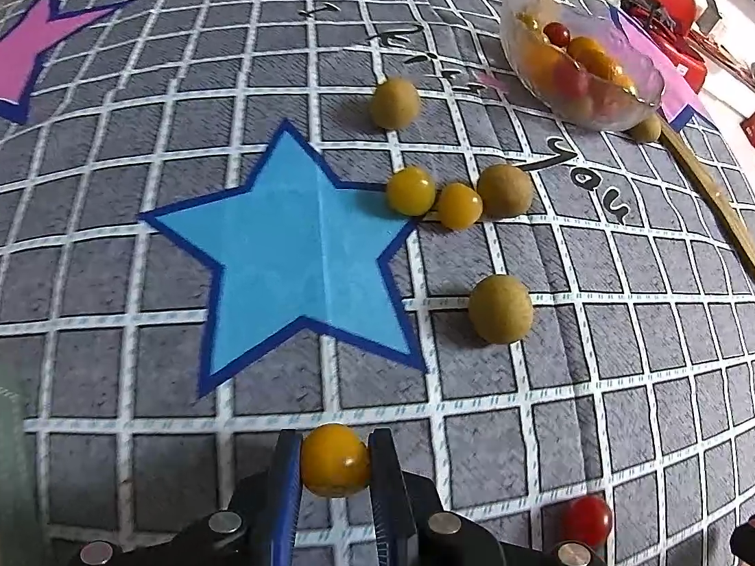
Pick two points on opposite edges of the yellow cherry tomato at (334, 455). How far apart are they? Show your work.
Real size ≈ 2.1 cm
Endpoints: (334, 423), (334, 498)
Size in pixels = 498 − 423 = 75 px
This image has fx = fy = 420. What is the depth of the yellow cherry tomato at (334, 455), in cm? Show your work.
Distance = focal length × real size ÷ size in pixels = 420 × 2.1 ÷ 75 = 11.8 cm
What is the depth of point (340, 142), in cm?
19.5
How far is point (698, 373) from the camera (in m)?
0.17
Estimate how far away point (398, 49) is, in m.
0.23
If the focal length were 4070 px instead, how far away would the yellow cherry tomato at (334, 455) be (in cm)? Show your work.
Distance = focal length × real size ÷ size in pixels = 4070 × 2.1 ÷ 75 = 114.0 cm
